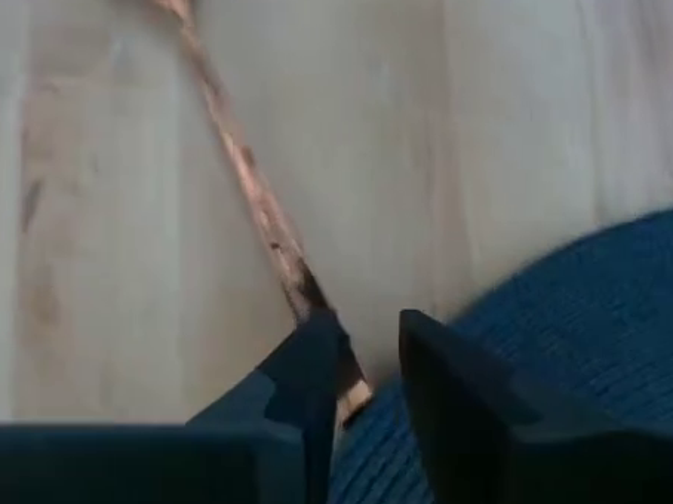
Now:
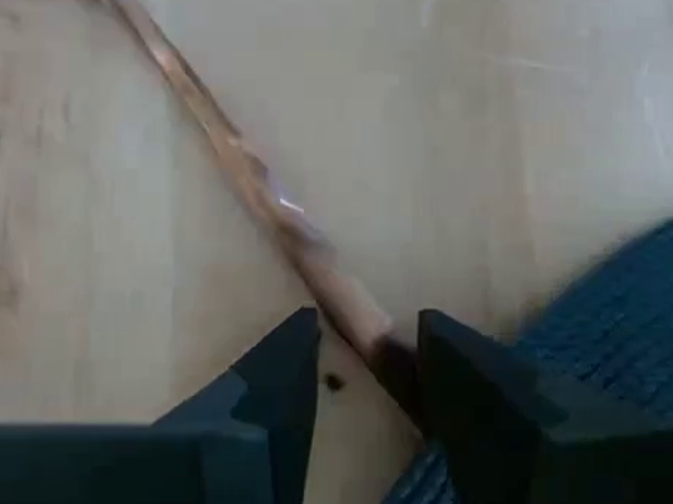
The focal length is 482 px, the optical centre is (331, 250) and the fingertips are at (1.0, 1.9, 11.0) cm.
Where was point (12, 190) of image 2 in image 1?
[52, 226]
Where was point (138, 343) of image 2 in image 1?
[154, 350]
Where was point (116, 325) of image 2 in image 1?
[136, 336]
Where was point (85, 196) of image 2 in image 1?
[111, 231]
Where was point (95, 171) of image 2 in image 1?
[120, 211]
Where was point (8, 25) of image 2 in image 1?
[52, 96]
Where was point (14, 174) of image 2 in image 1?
[54, 214]
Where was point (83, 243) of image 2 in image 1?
[109, 270]
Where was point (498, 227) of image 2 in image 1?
[441, 248]
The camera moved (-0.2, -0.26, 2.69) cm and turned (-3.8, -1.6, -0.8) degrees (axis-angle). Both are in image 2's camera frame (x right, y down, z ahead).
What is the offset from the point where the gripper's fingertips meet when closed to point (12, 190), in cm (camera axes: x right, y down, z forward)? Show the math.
Same point in image 1: (52, 226)
Lens distortion: small
Corrected for the turn = (52, 226) rotated by (3.8, 1.6, 0.8) degrees = (69, 191)
Disparity in x = 69 - 12 = 57 px
Pixels from centre = 69 - 331 = -262 px
Depth = (focal length * move right - pixels from centre * move ahead) / disparity = (482 * (-0.2) - (-262) * 2.69) / 57 = (-96.4 - (-704.78)) / 57 = 608.38 / 57 = 10.7 cm
Right of the camera = (x - centre x) * depth / focal length = (12 - 331) * 10.7 / 482 = -7.1 cm
Down from the camera = (y - centre y) * depth / focal length = (190 - 250) * 10.7 / 482 = -1.3 cm
From the fingertips = (right, down, depth) - fingertips = (-7.1, -1.3, 10.7) - (1.0, 1.9, 11.0) = (-8.1, -3.2, -0.3) cm
Would closing now pinch that exact spot? no
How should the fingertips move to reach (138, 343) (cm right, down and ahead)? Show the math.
Same point in image 1: (154, 350)
Lens distortion: small
Corrected for the turn = (154, 350) rotated by (3.8, 1.6, 0.8) degrees = (170, 314)
Disparity in x = 170 - 138 = 32 px
Pixels from centre = 170 - 331 = -161 px
Depth = (focal length * move right - pixels from centre * move ahead) / disparity = (482 * (-0.2) - (-161) * 2.69) / 32 = (-96.4 - (-433.09)) / 32 = 336.69 / 32 = 10.5 cm
Right of the camera = (x - centre x) * depth / focal length = (138 - 331) * 10.5 / 482 = -4.2 cm
Down from the camera = (y - centre y) * depth / focal length = (343 - 250) * 10.5 / 482 = 2.0 cm
From the fingertips = (right, down, depth) - fingertips = (-4.2, 2.0, 10.5) - (1.0, 1.9, 11.0) = (-5.2, 0.1, -0.5) cm
Would closing now pinch that exact spot? no
